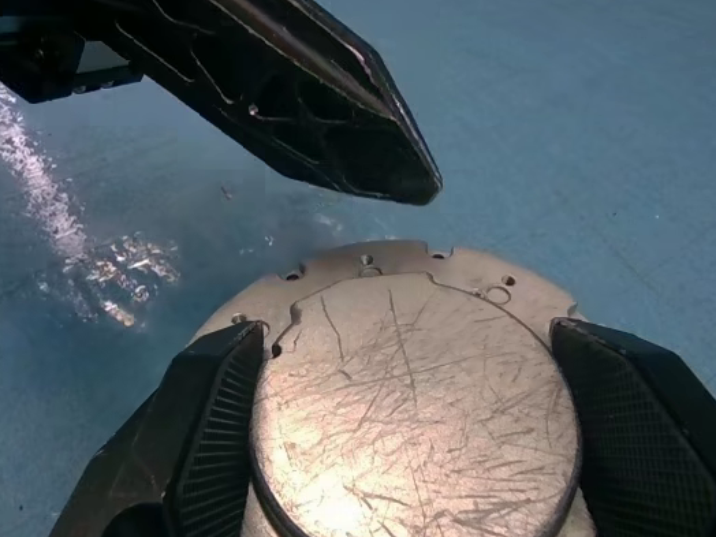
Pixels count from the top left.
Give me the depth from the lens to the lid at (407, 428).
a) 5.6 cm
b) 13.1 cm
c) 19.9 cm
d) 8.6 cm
d
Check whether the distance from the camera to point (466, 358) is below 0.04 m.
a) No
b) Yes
a
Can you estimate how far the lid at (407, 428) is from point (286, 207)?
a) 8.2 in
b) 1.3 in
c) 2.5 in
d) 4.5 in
d
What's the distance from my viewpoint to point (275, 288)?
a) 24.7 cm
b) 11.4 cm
b
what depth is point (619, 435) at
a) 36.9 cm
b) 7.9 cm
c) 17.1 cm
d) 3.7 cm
b
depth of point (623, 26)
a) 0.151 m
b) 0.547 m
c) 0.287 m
c
